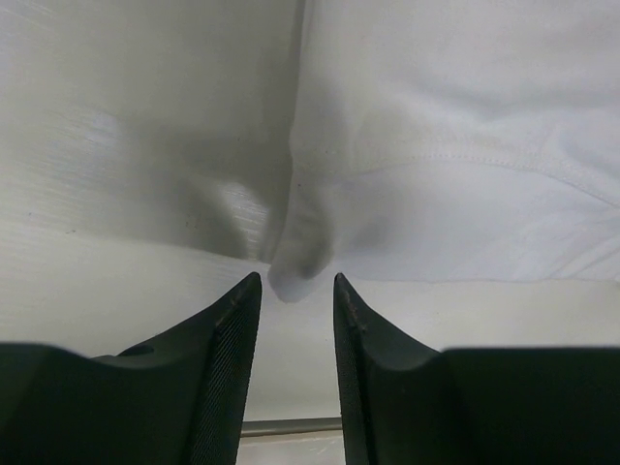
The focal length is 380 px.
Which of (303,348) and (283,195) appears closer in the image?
(283,195)

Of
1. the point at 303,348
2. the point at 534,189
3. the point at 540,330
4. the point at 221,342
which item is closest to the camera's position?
the point at 221,342

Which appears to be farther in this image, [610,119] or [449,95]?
[610,119]

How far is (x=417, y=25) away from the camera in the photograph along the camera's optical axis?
111mm

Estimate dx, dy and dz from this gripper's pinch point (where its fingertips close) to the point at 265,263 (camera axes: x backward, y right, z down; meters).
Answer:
(-0.009, -0.012, -0.005)

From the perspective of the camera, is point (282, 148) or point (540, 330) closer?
point (282, 148)

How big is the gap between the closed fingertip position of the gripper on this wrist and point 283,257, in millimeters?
10

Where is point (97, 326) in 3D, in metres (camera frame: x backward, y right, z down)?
(-0.153, -0.086, 0.037)

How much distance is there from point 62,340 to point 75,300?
0.98 inches

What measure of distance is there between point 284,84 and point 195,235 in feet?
0.203

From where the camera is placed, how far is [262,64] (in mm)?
106

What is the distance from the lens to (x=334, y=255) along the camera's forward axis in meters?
0.158

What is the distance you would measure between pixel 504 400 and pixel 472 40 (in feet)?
0.399

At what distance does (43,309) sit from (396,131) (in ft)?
0.472

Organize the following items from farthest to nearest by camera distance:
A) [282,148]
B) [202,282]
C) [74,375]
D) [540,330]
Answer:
[540,330]
[202,282]
[282,148]
[74,375]

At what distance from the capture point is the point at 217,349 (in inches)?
3.21

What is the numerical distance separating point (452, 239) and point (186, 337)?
0.464 ft

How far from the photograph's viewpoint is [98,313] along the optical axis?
149 mm

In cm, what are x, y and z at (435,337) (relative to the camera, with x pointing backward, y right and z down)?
(-25.4, 8.4, 6.8)

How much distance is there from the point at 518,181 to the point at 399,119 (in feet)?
0.252

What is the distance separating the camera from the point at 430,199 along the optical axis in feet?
0.525

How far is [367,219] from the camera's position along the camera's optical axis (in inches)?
6.00

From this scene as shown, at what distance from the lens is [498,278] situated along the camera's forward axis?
0.739 ft

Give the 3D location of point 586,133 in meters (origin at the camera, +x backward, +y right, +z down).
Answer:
(-0.164, 0.120, -0.045)

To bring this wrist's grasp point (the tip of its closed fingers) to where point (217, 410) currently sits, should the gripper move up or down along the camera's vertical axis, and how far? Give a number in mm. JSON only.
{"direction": "down", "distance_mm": 20}

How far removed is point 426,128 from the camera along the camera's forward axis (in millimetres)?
136

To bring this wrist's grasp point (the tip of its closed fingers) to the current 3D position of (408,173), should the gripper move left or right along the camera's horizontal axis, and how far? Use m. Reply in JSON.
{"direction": "right", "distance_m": 0.044}
